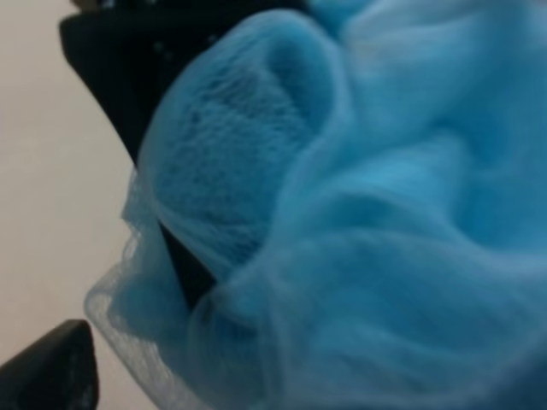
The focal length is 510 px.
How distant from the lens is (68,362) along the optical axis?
101mm

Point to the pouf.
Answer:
(376, 222)

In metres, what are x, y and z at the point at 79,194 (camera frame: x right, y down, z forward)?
(-0.155, -0.011, 0.418)

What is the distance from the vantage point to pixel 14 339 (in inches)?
13.51

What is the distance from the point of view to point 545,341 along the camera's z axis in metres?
0.103

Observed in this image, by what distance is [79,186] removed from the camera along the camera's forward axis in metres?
0.422

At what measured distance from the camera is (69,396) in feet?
0.333

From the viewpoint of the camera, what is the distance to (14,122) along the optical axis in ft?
1.452

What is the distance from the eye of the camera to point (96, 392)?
0.383ft

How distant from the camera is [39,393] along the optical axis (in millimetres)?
89
